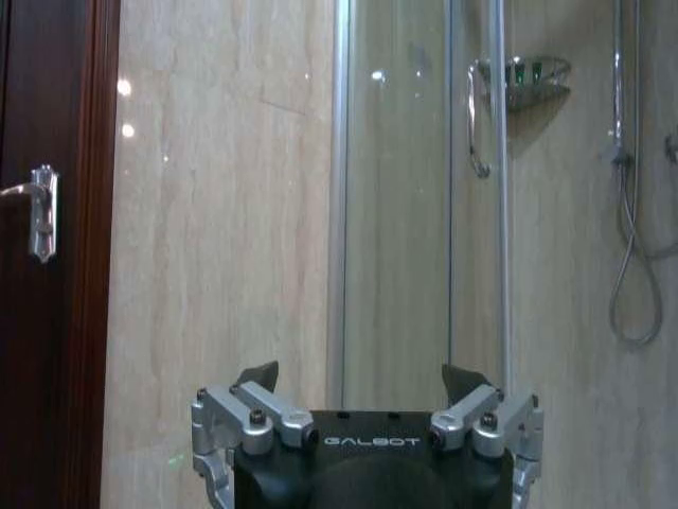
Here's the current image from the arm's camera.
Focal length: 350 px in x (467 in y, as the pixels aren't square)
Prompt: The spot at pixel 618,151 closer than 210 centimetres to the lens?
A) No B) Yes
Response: B)

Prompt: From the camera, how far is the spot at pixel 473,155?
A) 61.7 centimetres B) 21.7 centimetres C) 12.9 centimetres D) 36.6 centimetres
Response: A)

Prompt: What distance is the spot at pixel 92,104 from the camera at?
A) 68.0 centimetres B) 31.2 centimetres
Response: A)

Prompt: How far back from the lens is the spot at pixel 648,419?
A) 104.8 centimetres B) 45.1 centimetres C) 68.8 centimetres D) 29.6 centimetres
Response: A)

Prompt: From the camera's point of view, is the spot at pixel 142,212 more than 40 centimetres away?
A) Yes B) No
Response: A)

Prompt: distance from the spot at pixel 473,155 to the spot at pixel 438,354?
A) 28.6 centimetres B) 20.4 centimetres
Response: A)

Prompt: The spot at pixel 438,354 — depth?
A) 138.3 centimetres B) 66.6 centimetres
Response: B)

